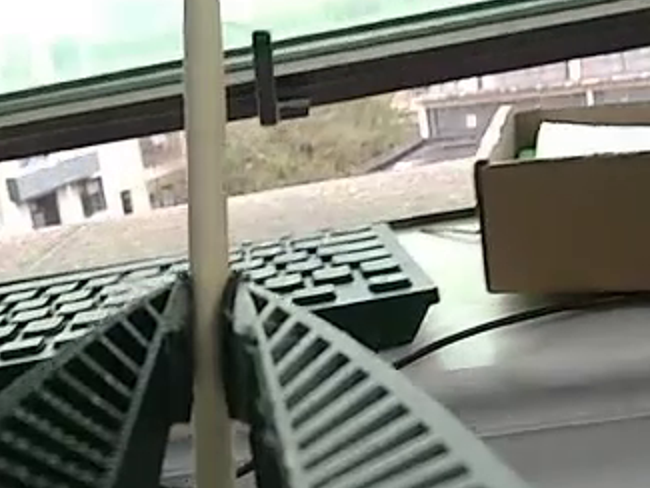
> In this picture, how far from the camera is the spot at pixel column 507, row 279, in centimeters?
35.0
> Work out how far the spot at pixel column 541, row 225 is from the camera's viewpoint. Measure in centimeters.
34.0
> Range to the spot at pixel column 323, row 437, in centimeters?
9.7
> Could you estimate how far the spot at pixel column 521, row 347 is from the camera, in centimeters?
32.1
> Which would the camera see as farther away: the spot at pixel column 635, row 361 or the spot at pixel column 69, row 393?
spot at pixel column 635, row 361
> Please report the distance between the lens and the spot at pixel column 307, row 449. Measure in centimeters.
9.6
